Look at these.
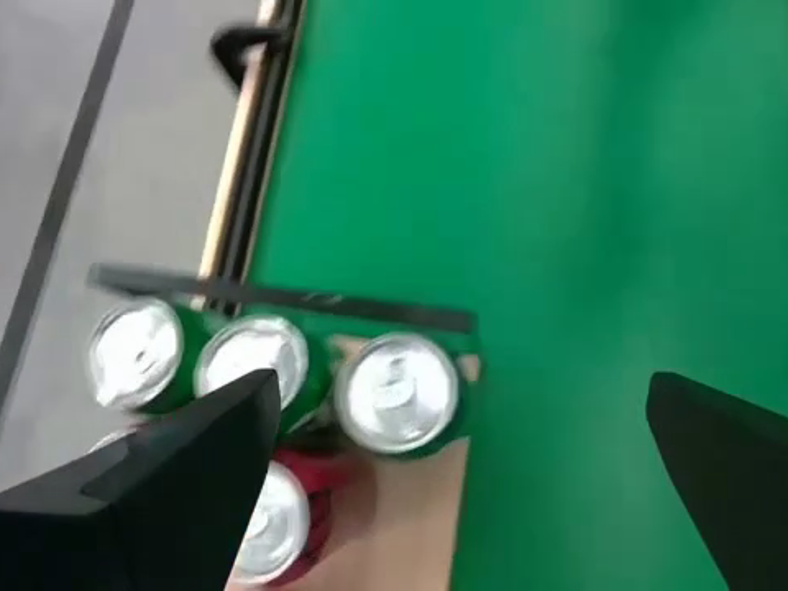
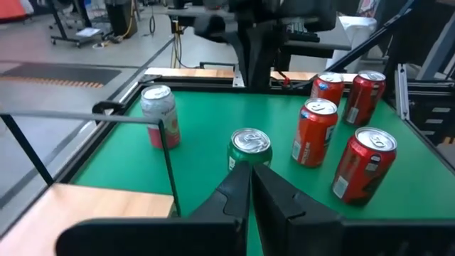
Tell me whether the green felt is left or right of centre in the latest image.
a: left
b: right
a: left
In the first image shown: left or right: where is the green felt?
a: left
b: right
b: right
